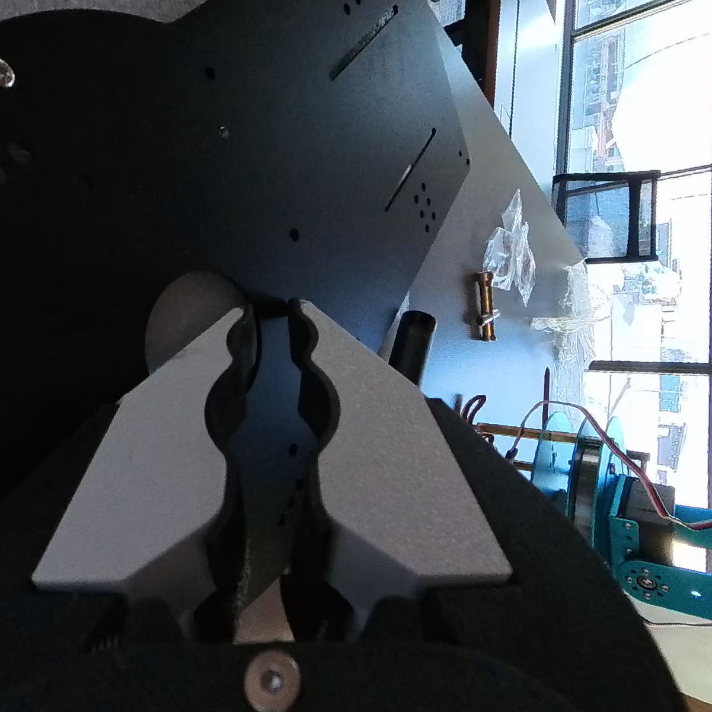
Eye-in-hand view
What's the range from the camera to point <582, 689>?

0.058 m

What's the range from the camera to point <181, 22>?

0.115 m

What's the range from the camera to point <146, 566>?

0.062 m

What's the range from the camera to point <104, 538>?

0.064 m

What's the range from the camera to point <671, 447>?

3.168 m

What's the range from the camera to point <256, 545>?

0.143 m

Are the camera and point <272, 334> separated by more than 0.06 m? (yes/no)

yes

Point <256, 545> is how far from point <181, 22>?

0.147 m

